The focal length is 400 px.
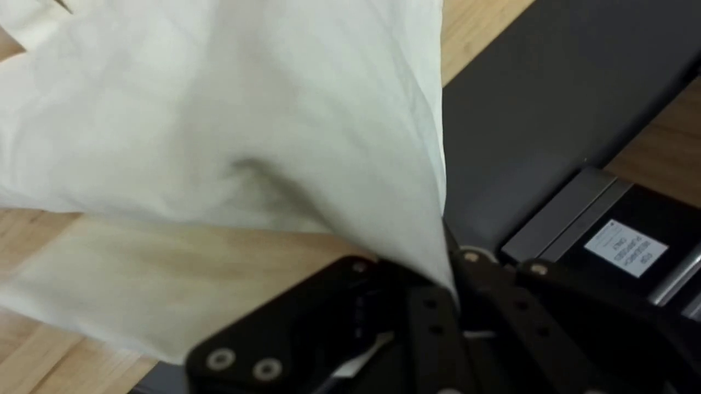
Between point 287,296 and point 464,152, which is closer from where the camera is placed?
point 287,296

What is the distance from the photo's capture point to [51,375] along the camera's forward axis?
0.297 meters

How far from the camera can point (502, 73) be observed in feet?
5.543

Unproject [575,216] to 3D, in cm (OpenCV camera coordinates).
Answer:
(120.0, 10.6, 214.0)

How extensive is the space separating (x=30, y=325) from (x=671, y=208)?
238.1 cm

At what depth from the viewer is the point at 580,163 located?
2.250m

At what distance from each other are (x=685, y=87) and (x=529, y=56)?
129.6cm

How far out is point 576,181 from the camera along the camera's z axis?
2253 millimetres

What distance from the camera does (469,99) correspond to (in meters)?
1.645

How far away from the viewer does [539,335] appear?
85 mm

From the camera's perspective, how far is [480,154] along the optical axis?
5.980 feet

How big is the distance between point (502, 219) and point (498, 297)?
7.161 feet

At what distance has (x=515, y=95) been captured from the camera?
1.753m

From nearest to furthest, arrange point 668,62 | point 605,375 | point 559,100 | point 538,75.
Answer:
point 605,375 < point 538,75 < point 559,100 < point 668,62

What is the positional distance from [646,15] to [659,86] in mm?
552

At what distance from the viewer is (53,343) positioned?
0.287 m

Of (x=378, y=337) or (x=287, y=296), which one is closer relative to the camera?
(x=287, y=296)

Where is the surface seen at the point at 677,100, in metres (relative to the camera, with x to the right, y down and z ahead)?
(1.808, -0.536, 2.225)

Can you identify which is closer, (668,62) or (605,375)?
(605,375)

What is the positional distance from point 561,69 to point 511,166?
48.0 cm

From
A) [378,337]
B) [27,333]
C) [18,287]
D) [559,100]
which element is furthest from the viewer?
[559,100]

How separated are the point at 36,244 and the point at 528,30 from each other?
1851mm

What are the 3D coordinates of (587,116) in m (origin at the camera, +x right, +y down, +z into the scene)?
(1.229, -0.416, 2.081)
